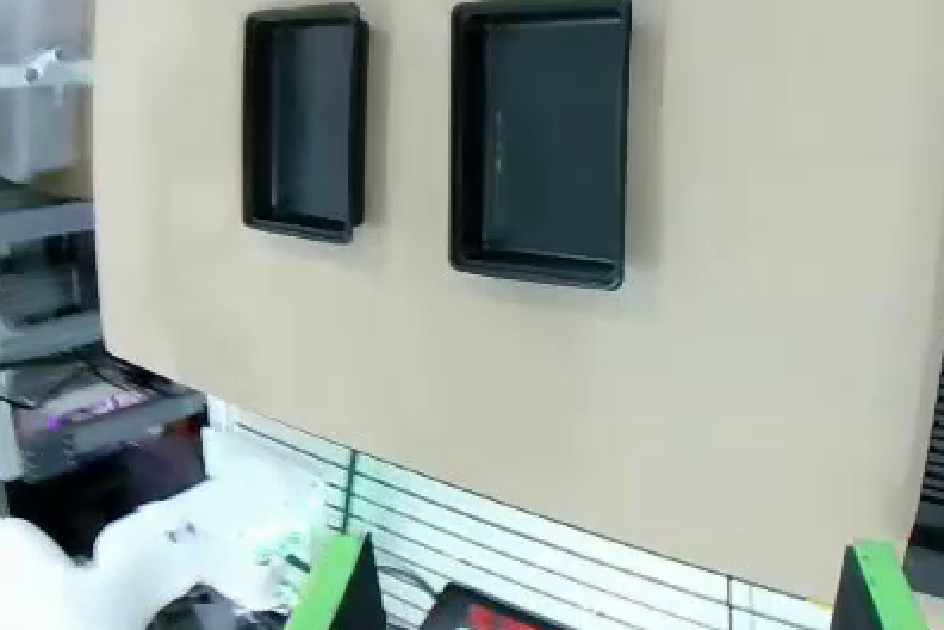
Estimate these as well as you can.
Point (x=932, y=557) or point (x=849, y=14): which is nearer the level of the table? Point (x=849, y=14)
